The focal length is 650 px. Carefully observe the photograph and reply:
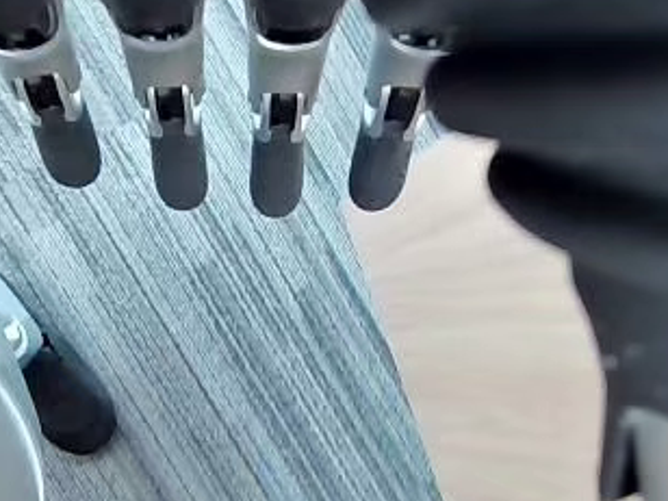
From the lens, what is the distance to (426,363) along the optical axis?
1.931 feet

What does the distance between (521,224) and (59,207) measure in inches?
23.22

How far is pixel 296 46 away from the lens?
0.131 meters

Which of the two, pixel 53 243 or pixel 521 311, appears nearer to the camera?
pixel 521 311

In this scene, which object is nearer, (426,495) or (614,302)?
(614,302)

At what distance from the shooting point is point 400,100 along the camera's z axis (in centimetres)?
14.1

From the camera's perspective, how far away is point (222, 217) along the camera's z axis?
0.652m

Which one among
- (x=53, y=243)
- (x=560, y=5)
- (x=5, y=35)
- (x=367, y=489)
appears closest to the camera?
(x=560, y=5)

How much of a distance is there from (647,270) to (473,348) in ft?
1.602

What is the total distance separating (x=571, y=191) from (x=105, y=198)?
602 mm

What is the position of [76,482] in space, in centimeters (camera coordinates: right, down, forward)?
(-22.8, 20.6, 54.9)

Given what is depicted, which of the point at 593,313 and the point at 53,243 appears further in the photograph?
the point at 53,243

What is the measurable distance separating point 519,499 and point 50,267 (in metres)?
0.445

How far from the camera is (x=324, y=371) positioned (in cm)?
66.4

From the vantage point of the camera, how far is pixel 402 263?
574mm

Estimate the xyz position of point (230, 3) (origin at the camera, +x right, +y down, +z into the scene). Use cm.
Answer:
(-10.7, -25.1, 69.8)

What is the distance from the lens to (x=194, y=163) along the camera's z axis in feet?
0.543

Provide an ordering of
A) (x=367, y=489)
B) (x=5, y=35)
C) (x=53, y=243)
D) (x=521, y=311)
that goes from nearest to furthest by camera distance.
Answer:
(x=5, y=35) < (x=521, y=311) < (x=53, y=243) < (x=367, y=489)

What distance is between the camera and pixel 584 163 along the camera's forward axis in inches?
2.03

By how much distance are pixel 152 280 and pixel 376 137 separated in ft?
1.619

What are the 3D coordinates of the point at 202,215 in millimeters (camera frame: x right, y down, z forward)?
(-129, -34, 644)

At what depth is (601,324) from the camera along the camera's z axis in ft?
0.190
